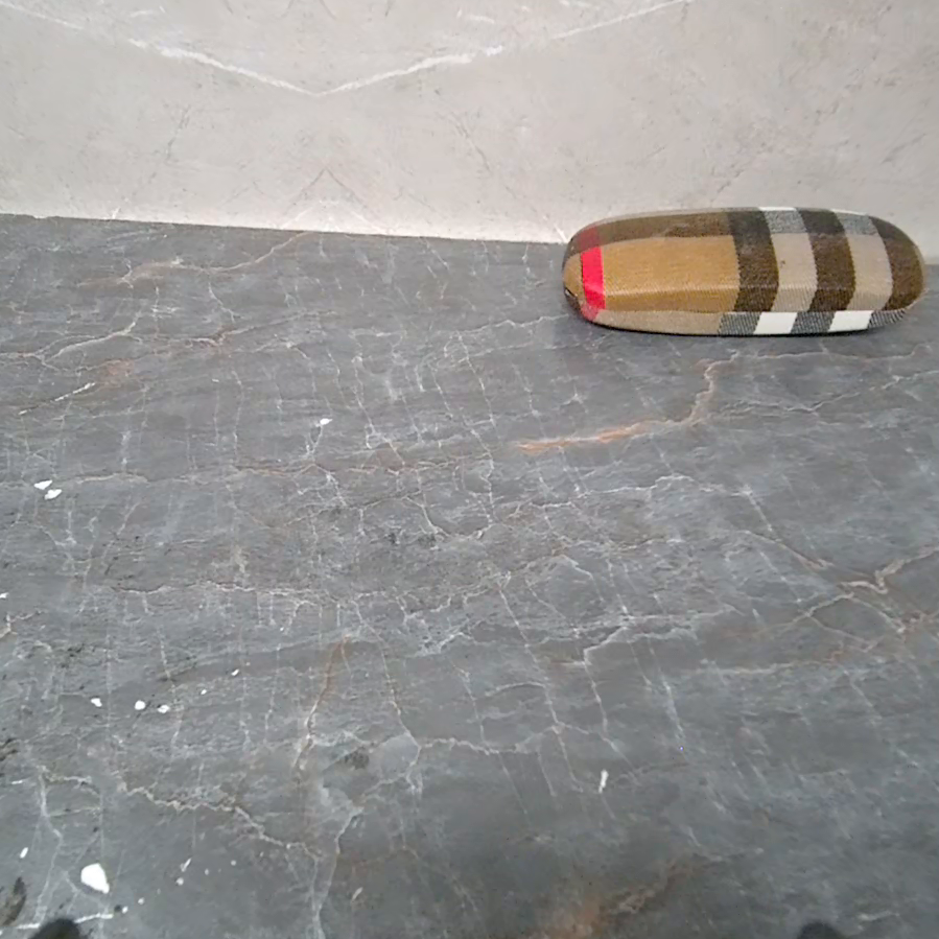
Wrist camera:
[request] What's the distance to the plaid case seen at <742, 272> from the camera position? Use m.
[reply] 0.313
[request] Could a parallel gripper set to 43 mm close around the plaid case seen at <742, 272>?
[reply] no
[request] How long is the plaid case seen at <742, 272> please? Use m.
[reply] 0.162
